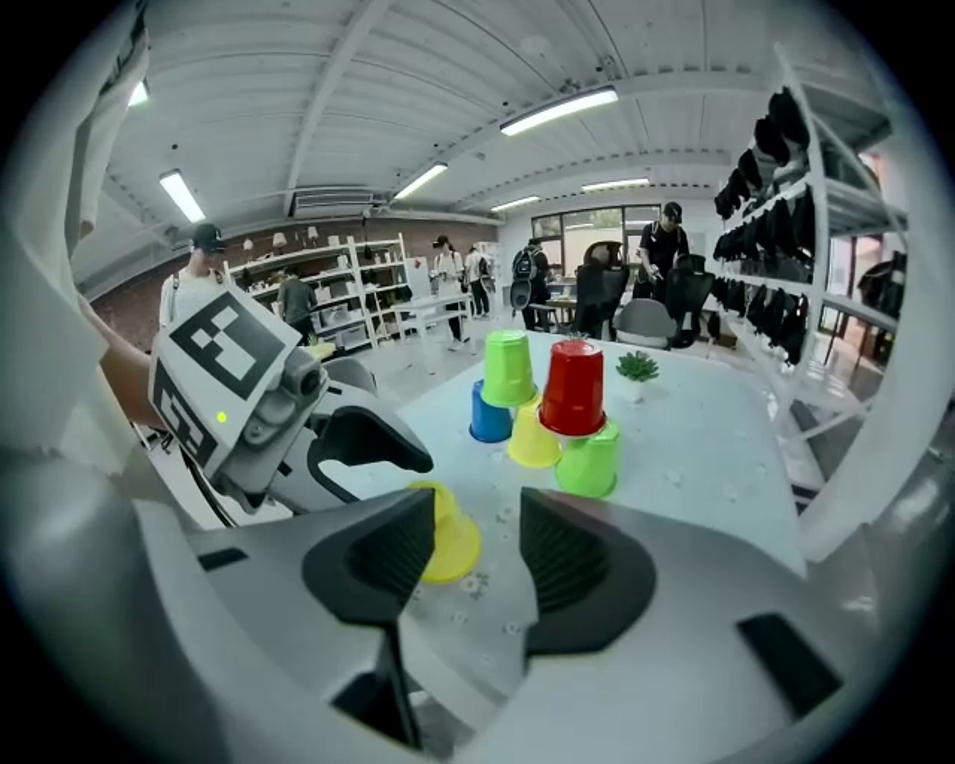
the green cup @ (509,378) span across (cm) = 5
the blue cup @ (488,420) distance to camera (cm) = 31
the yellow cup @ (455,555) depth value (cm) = 16
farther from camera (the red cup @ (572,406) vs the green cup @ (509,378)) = green cup
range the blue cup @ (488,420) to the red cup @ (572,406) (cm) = 14
